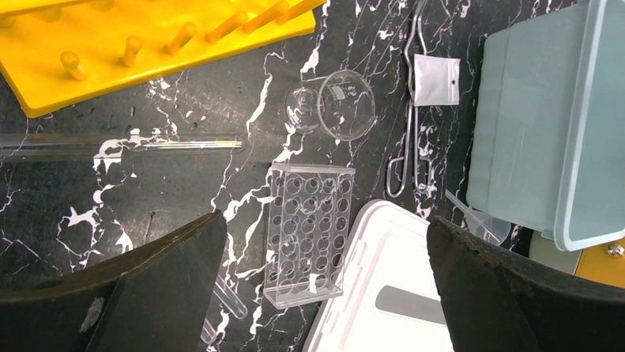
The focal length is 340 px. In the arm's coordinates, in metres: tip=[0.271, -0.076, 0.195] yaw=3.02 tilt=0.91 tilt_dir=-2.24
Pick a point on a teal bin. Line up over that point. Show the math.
Teal bin: at (573, 61)
Spot straight below the gripper: (211, 176)
Offset right in the image ≈ 0.347 m
Offset up in the image ≈ 0.114 m
Image right, in the arm's axes = (cos(yaw), sin(yaw)) = (cos(3.02), sin(3.02)) = (-0.993, 0.121)
Image up, in the arm's axes = (-sin(yaw), cos(yaw)) = (-0.121, -0.993)
Move = offset right × image right + offset up × image up = 0.347 × (-0.993, 0.121) + 0.114 × (-0.121, -0.993) = (-0.358, -0.071) m
New position = tip + move = (0.271, -0.076) + (-0.358, -0.071) = (-0.087, -0.147) m
Distance to move = √((-0.358)² + (-0.071)²) = 0.365 m
Lined up to begin with (within 0.02 m)? 0.365 ≥ 0.02, so no
